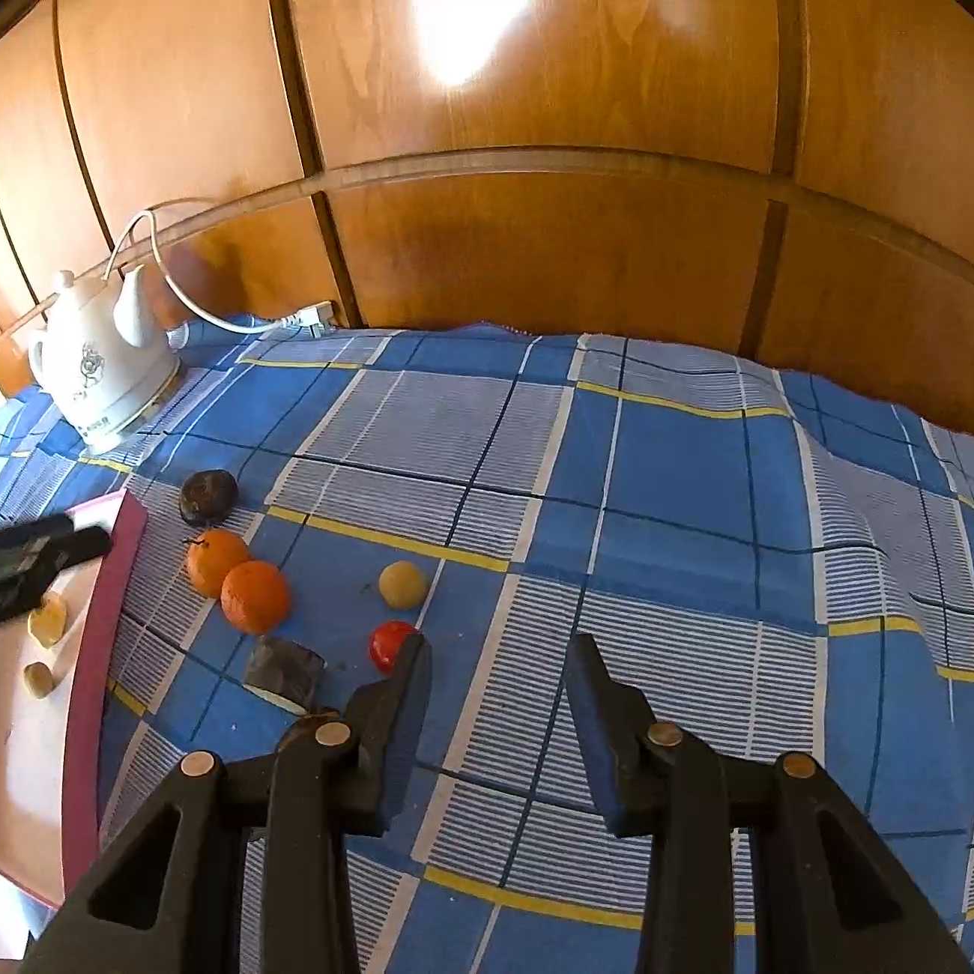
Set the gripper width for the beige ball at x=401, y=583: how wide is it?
Around 2.4 centimeters.
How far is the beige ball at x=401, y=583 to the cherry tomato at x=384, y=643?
Around 3.5 centimeters.
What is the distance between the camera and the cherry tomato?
Around 20.1 centimeters.
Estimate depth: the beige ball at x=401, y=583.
Around 22.5 centimeters.
